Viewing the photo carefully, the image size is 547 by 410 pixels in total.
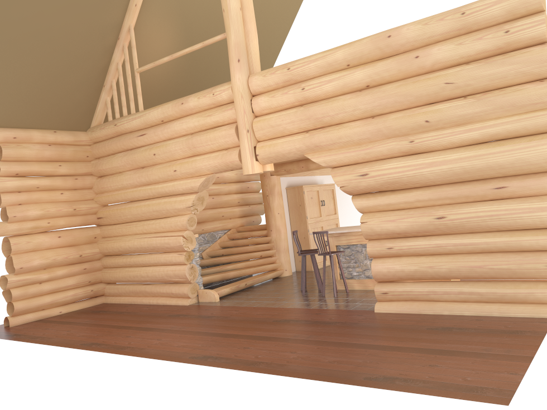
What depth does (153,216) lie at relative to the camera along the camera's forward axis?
1155cm

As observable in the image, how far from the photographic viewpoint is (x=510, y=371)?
16.1 feet

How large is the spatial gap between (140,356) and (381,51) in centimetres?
596

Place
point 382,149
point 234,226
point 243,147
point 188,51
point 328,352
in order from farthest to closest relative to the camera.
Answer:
point 234,226, point 188,51, point 243,147, point 382,149, point 328,352

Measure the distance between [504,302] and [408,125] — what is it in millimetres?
2943

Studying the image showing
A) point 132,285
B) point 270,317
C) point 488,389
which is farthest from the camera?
point 132,285

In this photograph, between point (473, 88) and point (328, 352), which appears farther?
point (473, 88)

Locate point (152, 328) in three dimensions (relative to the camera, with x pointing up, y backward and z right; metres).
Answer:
(-2.23, -8.96, -2.20)

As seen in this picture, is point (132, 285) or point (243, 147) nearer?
point (243, 147)

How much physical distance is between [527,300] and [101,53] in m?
10.3

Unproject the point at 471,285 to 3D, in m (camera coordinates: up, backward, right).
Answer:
(-1.19, -7.27, 2.92)

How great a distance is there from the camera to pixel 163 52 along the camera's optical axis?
12992mm

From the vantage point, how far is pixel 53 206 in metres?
11.8

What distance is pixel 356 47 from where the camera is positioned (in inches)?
319

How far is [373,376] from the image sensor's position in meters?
5.24

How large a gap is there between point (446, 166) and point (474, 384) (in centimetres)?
349

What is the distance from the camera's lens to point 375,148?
8006 millimetres

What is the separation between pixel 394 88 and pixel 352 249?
3766mm

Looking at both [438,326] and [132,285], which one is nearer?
[438,326]

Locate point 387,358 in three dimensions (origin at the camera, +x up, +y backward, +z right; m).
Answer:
(-1.80, -5.74, 1.33)

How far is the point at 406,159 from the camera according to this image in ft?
25.3

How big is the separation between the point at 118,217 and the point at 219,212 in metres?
2.70

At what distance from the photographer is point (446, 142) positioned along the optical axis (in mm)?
7345
